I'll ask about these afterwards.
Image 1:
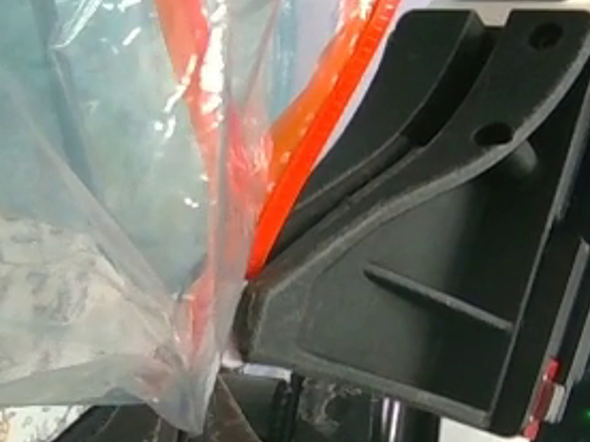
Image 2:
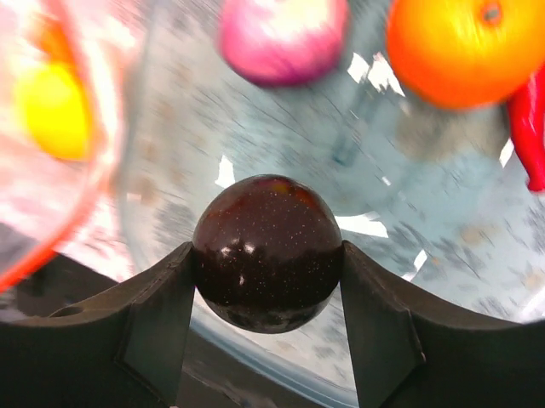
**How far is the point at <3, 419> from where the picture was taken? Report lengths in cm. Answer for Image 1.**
30.8 centimetres

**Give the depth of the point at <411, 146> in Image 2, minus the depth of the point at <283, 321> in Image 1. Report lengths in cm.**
7.5 centimetres

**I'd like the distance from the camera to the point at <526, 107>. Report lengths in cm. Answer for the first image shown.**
19.5 centimetres

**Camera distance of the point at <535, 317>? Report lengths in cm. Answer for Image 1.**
20.0 centimetres

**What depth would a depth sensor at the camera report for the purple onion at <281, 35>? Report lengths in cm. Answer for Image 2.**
17.5 centimetres

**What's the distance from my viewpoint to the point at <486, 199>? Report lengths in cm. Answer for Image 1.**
20.5 centimetres

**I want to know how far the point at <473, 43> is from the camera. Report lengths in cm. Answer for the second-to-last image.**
22.2 centimetres

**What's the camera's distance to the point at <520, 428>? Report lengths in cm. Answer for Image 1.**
19.3 centimetres

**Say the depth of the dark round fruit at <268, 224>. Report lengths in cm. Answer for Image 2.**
12.0 centimetres

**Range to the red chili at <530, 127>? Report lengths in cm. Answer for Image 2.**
17.6 centimetres

